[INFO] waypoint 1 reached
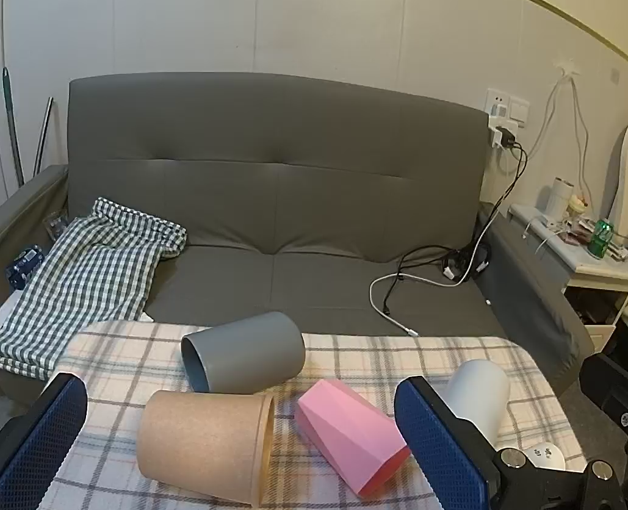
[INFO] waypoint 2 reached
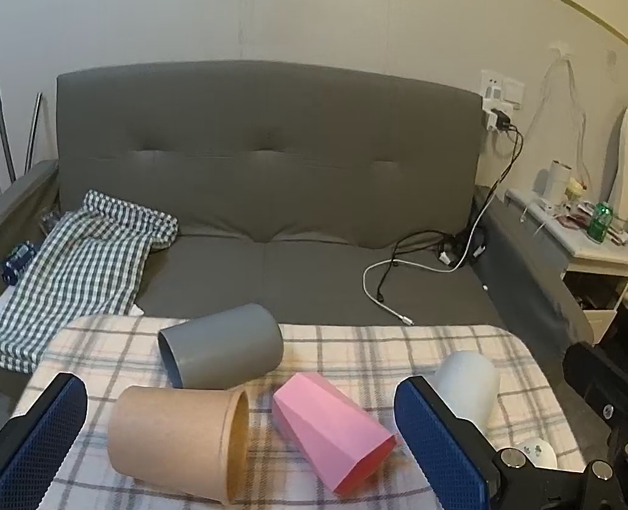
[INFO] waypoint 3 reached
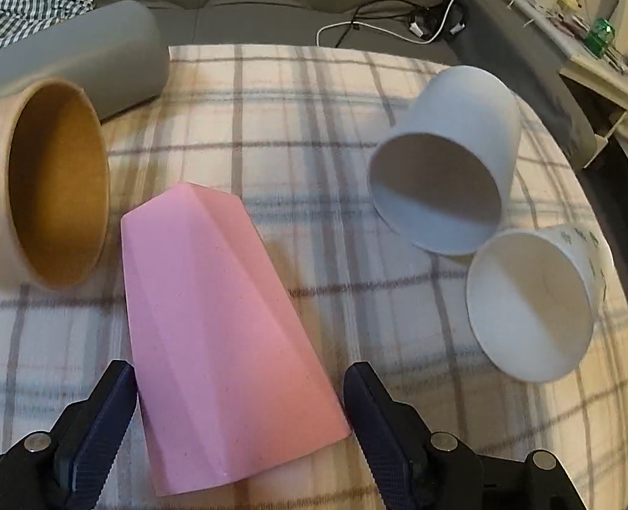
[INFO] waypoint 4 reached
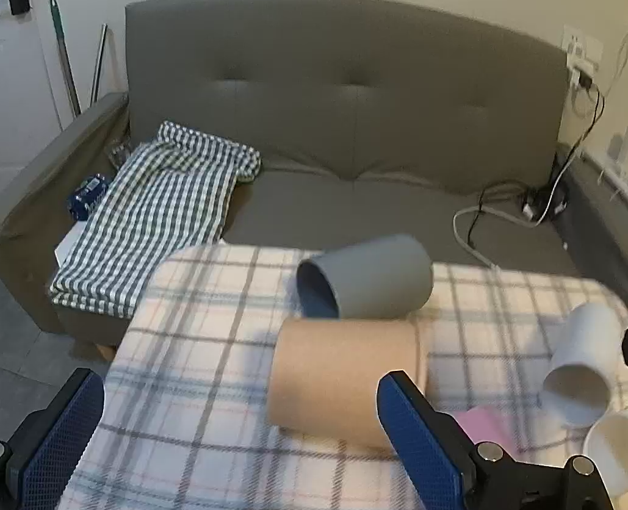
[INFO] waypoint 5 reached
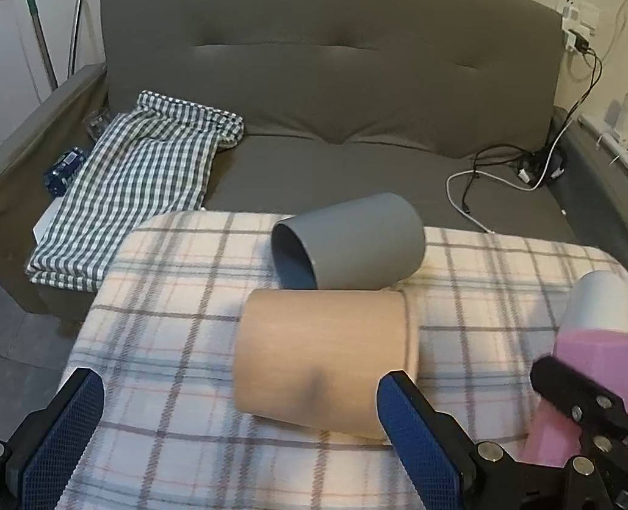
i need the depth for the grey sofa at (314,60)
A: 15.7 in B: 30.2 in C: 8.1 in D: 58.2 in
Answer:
B
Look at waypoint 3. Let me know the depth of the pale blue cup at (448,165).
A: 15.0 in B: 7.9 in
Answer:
B
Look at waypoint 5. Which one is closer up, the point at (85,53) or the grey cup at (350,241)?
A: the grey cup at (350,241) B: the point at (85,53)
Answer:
A
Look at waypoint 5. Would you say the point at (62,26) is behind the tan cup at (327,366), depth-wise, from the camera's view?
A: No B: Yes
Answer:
B
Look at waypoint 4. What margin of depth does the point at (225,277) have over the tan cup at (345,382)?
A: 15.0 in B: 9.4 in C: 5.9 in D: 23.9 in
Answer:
C
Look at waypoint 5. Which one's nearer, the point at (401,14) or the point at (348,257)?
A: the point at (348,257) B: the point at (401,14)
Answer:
A
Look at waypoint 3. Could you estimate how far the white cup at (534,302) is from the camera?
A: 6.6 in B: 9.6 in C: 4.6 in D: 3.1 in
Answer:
A
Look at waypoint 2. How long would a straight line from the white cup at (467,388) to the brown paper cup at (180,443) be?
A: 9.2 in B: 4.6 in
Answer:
A
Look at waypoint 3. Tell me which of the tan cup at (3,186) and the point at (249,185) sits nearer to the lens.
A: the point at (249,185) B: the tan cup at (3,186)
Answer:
B
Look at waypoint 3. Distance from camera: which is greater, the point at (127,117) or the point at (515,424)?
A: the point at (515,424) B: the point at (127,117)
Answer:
B
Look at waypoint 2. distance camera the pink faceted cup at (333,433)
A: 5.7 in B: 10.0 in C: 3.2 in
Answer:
B
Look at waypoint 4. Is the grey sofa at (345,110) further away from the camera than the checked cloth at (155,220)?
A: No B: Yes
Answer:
B
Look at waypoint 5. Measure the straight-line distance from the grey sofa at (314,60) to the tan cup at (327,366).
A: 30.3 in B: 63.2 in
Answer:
A
